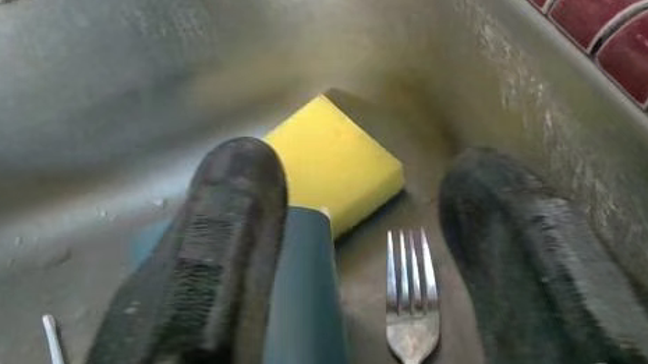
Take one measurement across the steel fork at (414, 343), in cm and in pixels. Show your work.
Real size ≈ 2.1 cm
Edge pixels: (388, 343), (438, 343)
Size in pixels = 438 - 388 = 50 px
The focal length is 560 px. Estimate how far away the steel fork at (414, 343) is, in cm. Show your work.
Depth = focal length * real size / size in pixels = 560 * 2.1 / 50 = 23.5 cm
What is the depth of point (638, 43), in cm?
11.6
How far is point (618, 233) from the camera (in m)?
0.131
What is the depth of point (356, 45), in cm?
28.0
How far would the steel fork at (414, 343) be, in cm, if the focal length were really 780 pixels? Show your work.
Depth = focal length * real size / size in pixels = 780 * 2.1 / 50 = 32.8 cm
